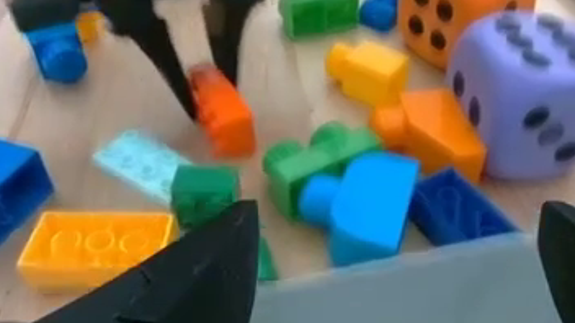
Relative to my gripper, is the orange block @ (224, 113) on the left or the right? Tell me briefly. Confirmed: left.
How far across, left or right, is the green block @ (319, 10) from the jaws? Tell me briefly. Probably 0.038 m left.
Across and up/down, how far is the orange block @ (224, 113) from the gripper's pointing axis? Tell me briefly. You'd move 0.086 m left and 0.043 m down.
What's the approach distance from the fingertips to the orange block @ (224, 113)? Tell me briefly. Approx. 0.201 m.
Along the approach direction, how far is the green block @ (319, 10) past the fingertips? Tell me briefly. Still 0.350 m.
